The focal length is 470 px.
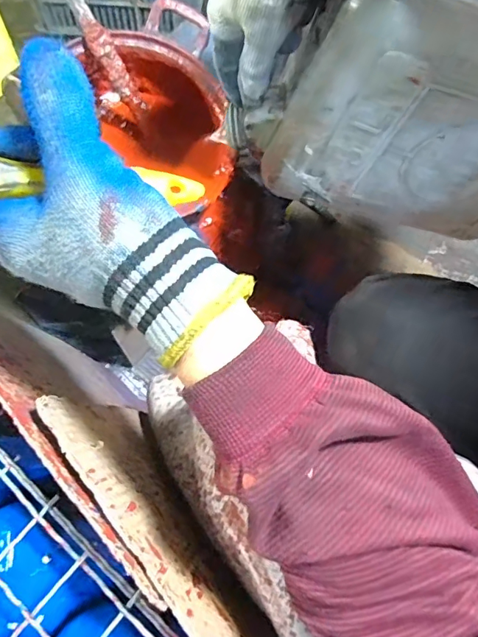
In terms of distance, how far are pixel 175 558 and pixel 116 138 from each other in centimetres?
42.4

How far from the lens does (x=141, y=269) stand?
190mm

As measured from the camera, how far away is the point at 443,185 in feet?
1.279

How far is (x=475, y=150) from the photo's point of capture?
1.179ft

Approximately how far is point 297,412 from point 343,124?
240mm

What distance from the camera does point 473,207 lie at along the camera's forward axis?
0.411 metres

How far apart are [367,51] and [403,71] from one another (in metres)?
0.029

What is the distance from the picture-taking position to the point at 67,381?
0.378 m

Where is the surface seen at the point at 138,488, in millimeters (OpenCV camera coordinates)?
(-63, 105, 295)

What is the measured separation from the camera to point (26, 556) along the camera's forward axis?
0.304 metres

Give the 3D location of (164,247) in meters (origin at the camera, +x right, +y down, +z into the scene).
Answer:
(-0.031, -0.030, 0.191)

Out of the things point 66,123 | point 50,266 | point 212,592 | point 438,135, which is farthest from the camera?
point 438,135

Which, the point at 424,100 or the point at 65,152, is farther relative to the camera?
the point at 424,100

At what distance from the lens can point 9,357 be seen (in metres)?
0.322

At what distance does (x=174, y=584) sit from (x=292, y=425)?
0.376ft

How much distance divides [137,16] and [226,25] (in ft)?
2.010

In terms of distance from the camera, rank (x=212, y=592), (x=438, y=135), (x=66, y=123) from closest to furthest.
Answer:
(x=66, y=123) < (x=212, y=592) < (x=438, y=135)

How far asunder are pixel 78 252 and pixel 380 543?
6.77 inches

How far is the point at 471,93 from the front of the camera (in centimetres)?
31.4

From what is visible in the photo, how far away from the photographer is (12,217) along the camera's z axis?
0.200 metres

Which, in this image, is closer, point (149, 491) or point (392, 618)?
point (392, 618)

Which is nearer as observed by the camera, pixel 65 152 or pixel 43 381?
pixel 65 152

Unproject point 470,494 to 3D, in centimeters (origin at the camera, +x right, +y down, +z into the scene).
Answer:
(11.7, 8.9, 24.9)
